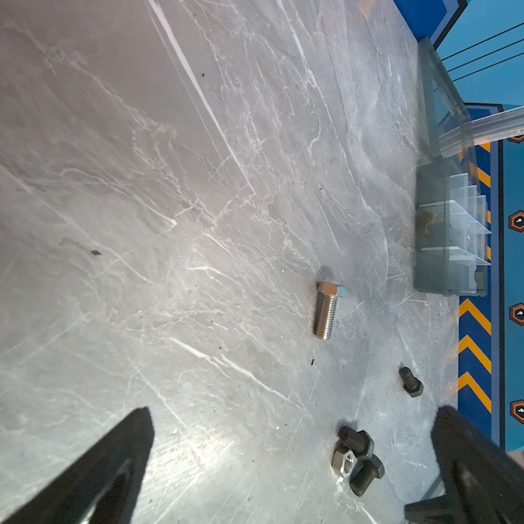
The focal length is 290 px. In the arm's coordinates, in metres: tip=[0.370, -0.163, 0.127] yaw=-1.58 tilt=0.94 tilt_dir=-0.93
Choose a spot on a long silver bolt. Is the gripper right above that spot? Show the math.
Long silver bolt: at (329, 290)
Where the gripper would land: (146, 358)
Offset right in the image ≈ 0.155 m
Offset up in the image ≈ 0.029 m
Image right, in the arm's axes = (cos(yaw), sin(yaw)) = (cos(-1.58), sin(-1.58)) = (-0.009, -1.000)
Image up, in the arm's axes = (-sin(yaw), cos(yaw)) = (1.000, -0.009)
Move = offset right × image right + offset up × image up = 0.155 × (-0.009, -1.000) + 0.029 × (1.000, -0.009) = (0.028, -0.155) m
Goal = tip + move = (0.370, -0.163) + (0.028, -0.155) = (0.398, -0.318) m
Distance to move = √(0.028² + (-0.155)²) = 0.158 m
Lined up (within 0.02 m)? 0.158 ≥ 0.02, so no
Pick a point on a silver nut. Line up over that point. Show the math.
Silver nut: at (344, 461)
Where the gripper would land: (146, 358)
Offset right in the image ≈ 0.191 m
Offset up in the image ≈ -0.135 m
Image right, in the arm's axes = (cos(yaw), sin(yaw)) = (cos(-1.58), sin(-1.58)) = (-0.009, -1.000)
Image up, in the arm's axes = (-sin(yaw), cos(yaw)) = (1.000, -0.009)
Move = offset right × image right + offset up × image up = 0.191 × (-0.009, -1.000) + (-0.135) × (1.000, -0.009) = (-0.137, -0.190) m
Goal = tip + move = (0.370, -0.163) + (-0.137, -0.190) = (0.233, -0.353) m
Distance to move = √((-0.137)² + (-0.190)²) = 0.234 m
Lined up before the move (within 0.02 m)? 0.234 ≥ 0.02, so no
